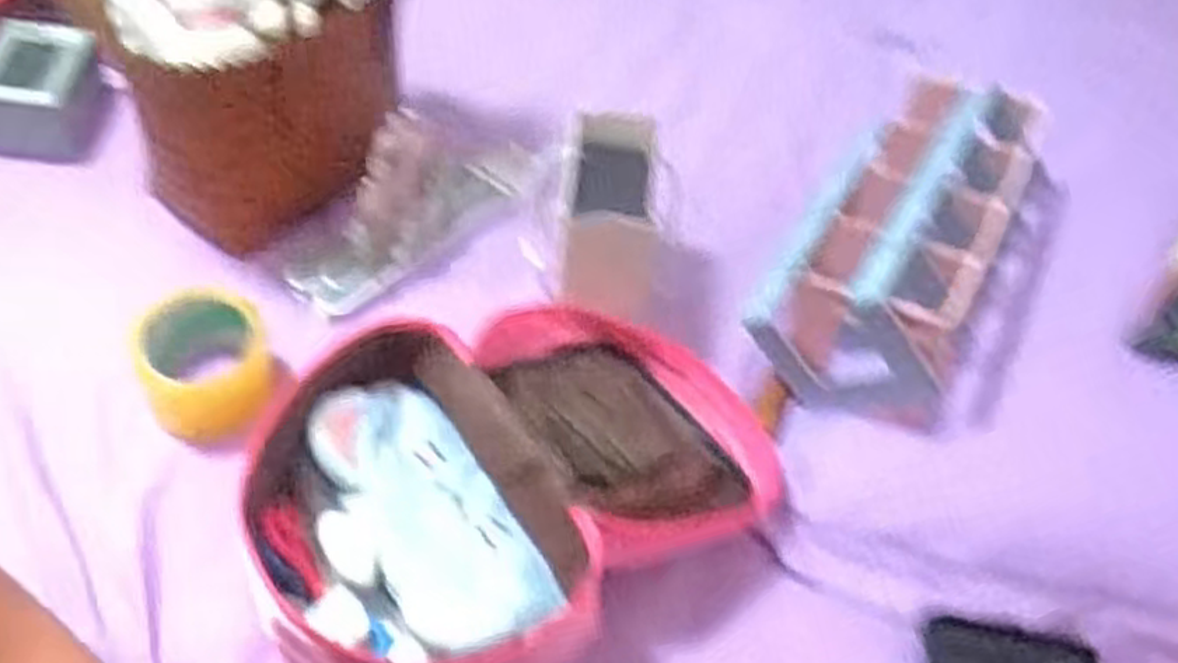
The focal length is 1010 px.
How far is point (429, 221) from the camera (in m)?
0.818
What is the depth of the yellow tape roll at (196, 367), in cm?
76.2
